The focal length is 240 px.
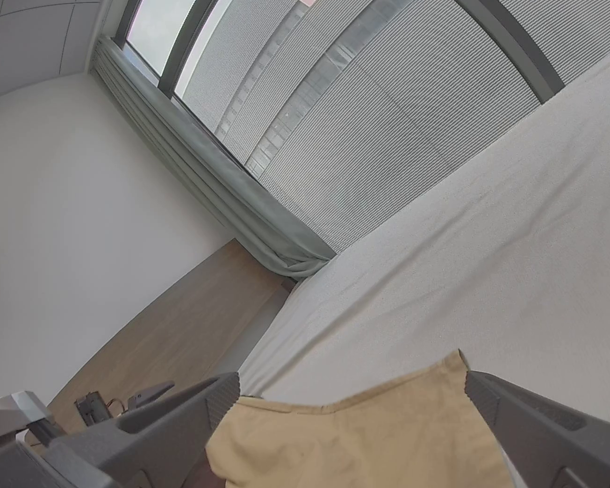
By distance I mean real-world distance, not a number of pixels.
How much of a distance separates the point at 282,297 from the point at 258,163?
2.514 ft

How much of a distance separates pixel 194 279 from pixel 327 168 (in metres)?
0.854

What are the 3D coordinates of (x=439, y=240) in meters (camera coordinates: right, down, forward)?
(0.287, -0.009, 0.468)

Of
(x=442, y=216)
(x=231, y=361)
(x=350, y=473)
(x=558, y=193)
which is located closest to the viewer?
(x=350, y=473)

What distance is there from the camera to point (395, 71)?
2.811 ft

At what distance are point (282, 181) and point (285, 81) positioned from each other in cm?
51.8

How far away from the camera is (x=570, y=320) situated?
0.127m

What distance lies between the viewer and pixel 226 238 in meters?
1.462

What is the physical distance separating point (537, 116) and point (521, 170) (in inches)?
14.70

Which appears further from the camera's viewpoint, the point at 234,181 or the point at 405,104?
the point at 234,181

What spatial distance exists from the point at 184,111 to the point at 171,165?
337mm

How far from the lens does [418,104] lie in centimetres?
87.7

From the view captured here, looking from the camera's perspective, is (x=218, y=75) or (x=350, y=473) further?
(x=218, y=75)

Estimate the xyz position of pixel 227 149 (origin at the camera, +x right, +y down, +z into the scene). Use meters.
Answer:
(-0.470, -0.557, 1.395)

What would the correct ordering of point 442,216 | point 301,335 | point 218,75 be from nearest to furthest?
point 442,216 → point 301,335 → point 218,75

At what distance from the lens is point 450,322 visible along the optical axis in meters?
0.269

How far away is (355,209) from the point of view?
1222mm

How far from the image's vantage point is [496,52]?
2.052 ft

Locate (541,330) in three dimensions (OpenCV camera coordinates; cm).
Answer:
(21.6, 8.1, 14.9)

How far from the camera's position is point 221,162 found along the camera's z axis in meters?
1.287

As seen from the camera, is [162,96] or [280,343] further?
[162,96]

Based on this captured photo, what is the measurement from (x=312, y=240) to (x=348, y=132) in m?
0.595

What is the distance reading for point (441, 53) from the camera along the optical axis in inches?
29.02
